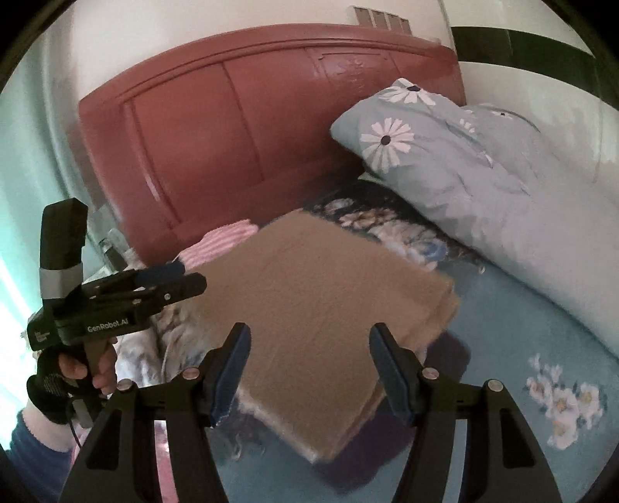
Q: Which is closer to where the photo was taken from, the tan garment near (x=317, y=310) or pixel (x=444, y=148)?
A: The tan garment near (x=317, y=310).
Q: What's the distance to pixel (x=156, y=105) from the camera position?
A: Maybe 0.396m.
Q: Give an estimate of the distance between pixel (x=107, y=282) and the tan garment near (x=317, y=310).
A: Straight line: 0.209m.
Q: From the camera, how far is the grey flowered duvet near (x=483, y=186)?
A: About 0.451m.
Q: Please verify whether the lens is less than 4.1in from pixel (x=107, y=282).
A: No
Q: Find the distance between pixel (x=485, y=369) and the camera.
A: 0.259m, roughly.
